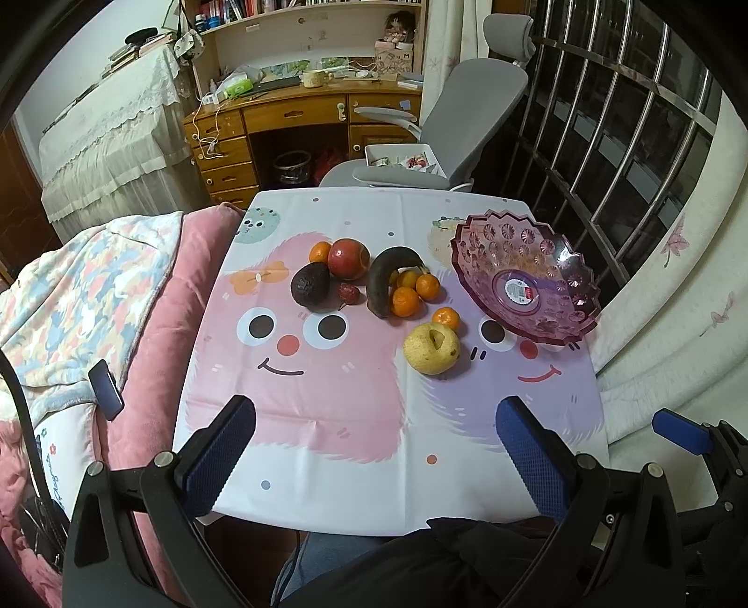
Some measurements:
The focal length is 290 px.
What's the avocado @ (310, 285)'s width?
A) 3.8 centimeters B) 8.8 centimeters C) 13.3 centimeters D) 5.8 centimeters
D

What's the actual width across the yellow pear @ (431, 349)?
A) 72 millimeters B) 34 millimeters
A

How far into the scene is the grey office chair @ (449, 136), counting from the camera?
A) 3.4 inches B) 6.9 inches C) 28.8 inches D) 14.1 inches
C

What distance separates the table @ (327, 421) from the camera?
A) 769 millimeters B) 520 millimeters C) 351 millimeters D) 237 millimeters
C

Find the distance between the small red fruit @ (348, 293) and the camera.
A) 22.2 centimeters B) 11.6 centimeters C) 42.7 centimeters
C

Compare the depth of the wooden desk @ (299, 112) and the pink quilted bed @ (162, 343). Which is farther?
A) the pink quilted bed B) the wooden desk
B

